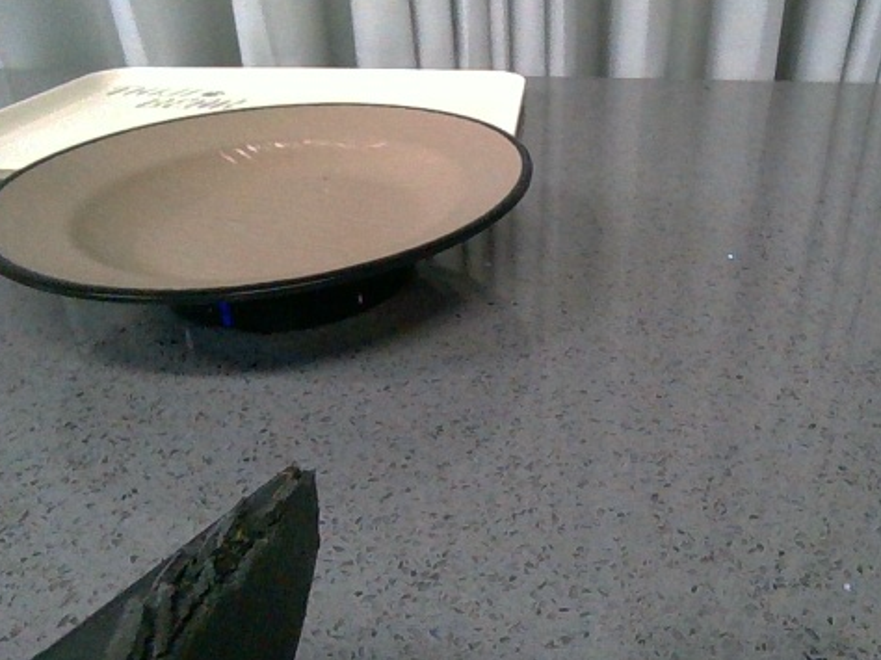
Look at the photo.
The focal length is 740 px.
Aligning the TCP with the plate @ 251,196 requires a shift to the left.
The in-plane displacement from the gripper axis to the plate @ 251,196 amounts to 15.9 centimetres left and 6.5 centimetres down.
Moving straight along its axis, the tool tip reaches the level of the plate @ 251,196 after 29.0 centimetres.
